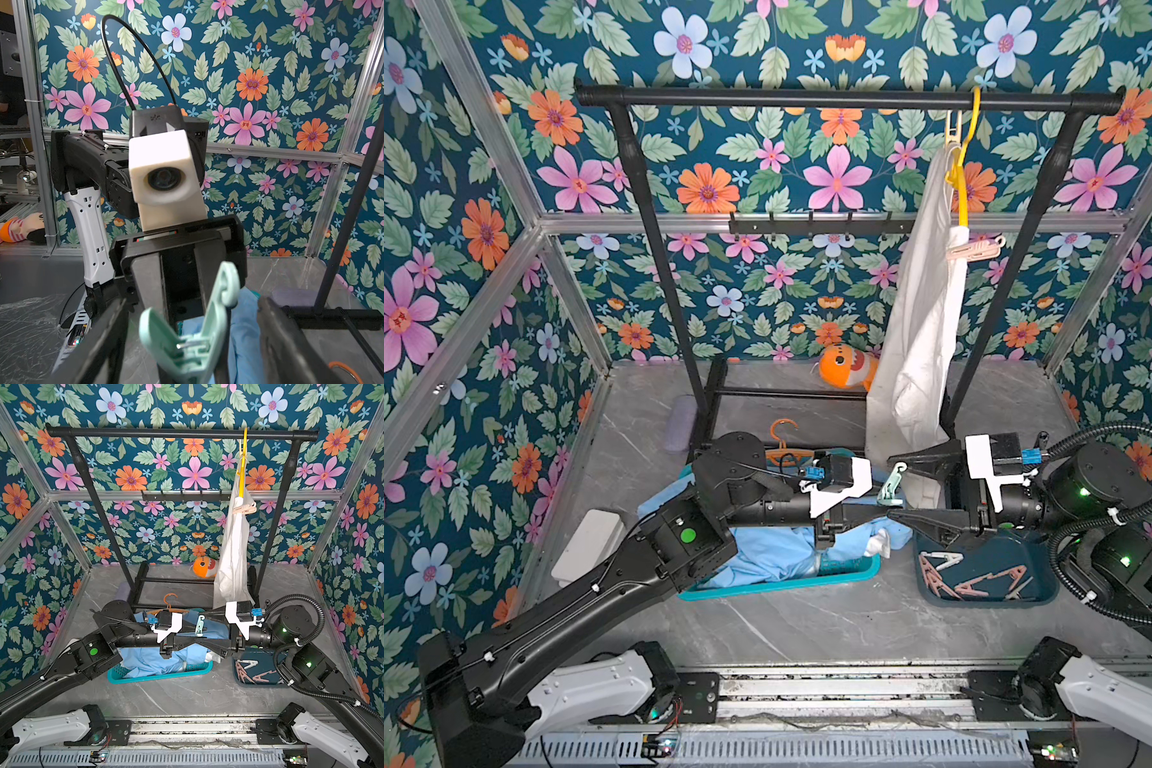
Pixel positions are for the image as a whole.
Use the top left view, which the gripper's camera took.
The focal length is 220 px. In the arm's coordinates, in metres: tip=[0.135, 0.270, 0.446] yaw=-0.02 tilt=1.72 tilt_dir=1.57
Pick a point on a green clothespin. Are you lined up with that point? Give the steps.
Green clothespin: at (188, 345)
Going straight down, the gripper lands at: (185, 332)
Gap right in the picture ≈ 0.002 m
Gap up in the picture ≈ -0.006 m
Picture right, in the arm's axes = (cos(yaw), sin(yaw)) = (cos(-0.02), sin(-0.02)) = (1.000, -0.020)
Picture up, in the arm's axes = (-sin(yaw), cos(yaw)) = (0.020, 1.000)
Move = gap right × picture right + gap up × picture up = 0.002 × (1.000, -0.020) + (-0.006) × (0.020, 1.000) = (0.002, -0.006) m
Goal = tip + move = (0.135, 0.270) + (0.002, -0.006) = (0.137, 0.264) m
Distance to move = √(0.002² + (-0.006)²) = 0.006 m
Lined up (within 0.02 m)? 0.006 < 0.02, so yes
